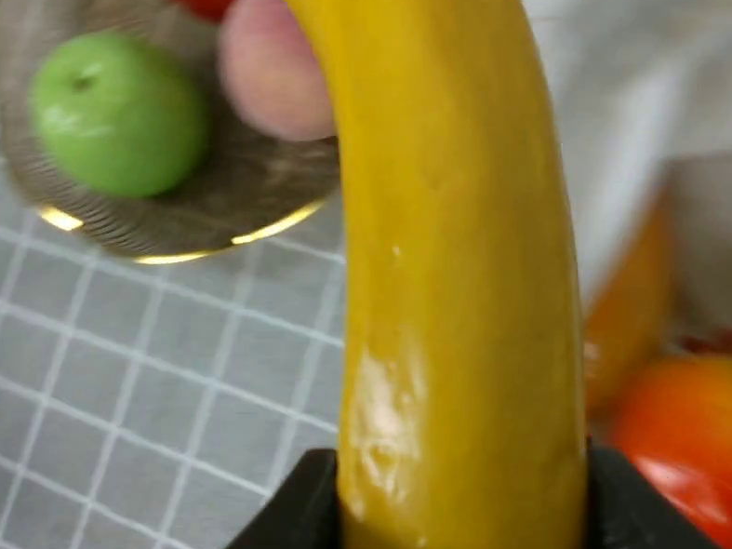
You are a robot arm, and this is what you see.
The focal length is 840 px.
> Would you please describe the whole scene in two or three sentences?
A large yellow banana fills the middle of the view, close to the camera, above a grey surface with a pale grid pattern. At the upper left is a bowl with a shiny gold-coloured rim, holding a green fruit, a pinkish fruit and something red. On the right, blurred, are a white crumpled material, an elongated orange item and a rounded red-orange item.
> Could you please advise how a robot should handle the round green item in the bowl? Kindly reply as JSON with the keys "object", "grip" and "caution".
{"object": "round green fruit, resembling an apple", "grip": "gentle grasp around its sides, approaching from above", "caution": "avoid squeezing hard enough to bruise it, and avoid knocking the bowl or the fruit beside it"}
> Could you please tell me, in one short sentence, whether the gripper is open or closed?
The gripper is at least partly open, as its dark fingers are apart with the banana between them.
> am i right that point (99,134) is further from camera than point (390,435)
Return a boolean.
true
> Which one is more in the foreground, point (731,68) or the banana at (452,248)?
the banana at (452,248)
